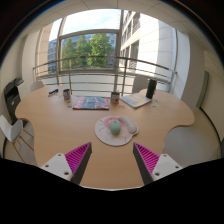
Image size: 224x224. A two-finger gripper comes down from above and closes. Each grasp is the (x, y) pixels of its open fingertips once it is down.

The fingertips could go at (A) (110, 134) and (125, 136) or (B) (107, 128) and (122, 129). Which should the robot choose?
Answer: B

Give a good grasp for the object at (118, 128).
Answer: [[108, 128], [121, 128]]

